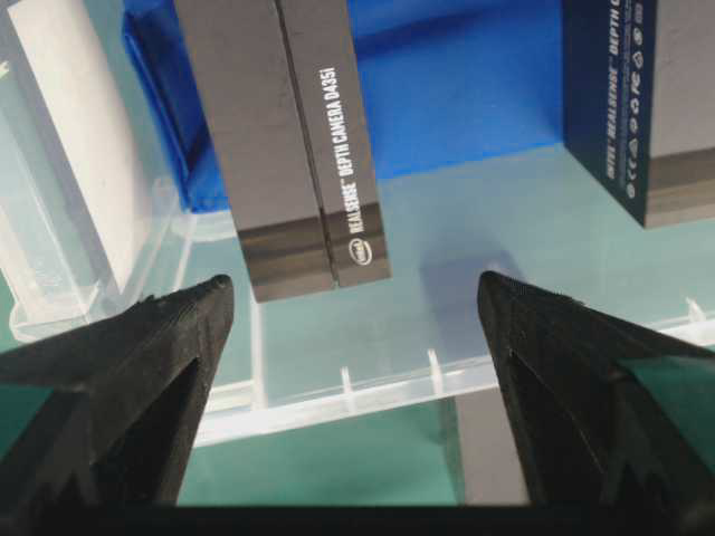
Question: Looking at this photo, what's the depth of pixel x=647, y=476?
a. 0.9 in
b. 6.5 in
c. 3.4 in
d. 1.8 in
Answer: c

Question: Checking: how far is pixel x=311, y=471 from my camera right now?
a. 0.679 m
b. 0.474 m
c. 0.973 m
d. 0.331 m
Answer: b

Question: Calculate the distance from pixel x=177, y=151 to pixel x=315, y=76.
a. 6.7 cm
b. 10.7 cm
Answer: b

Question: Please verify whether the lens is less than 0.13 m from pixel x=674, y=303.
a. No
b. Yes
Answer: a

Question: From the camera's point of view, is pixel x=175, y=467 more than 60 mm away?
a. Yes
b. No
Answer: a

